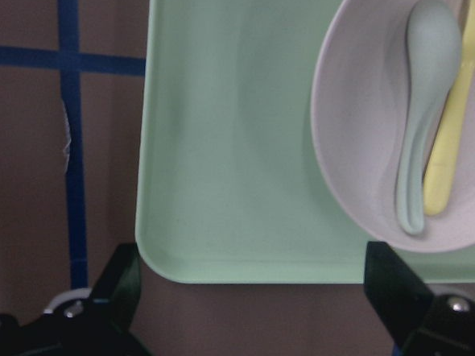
Gripper tips nearest to the off-white plate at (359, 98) or the spoon at (432, 27)?
the off-white plate

